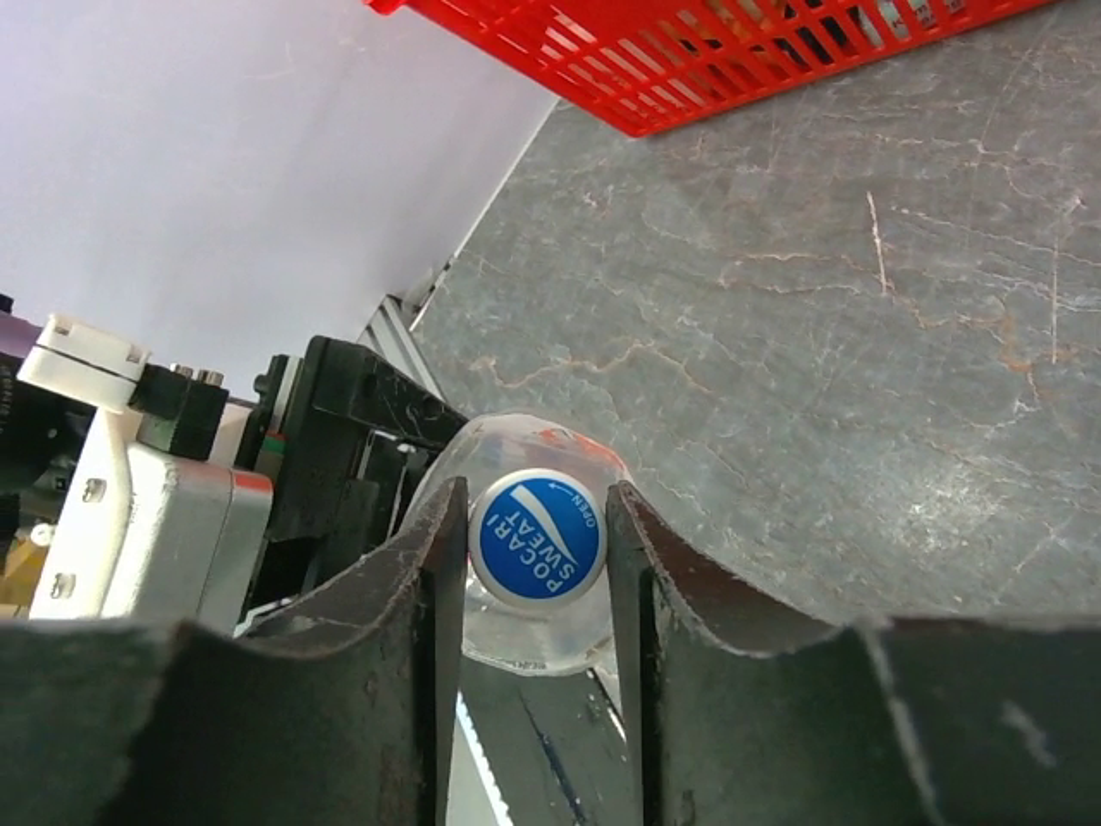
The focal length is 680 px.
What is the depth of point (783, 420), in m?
0.394
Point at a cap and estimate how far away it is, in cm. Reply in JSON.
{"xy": [537, 520], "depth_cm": 13.9}
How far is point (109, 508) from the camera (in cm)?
13.5
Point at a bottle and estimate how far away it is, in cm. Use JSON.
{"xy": [537, 592], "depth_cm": 13.7}
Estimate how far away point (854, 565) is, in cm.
34.6
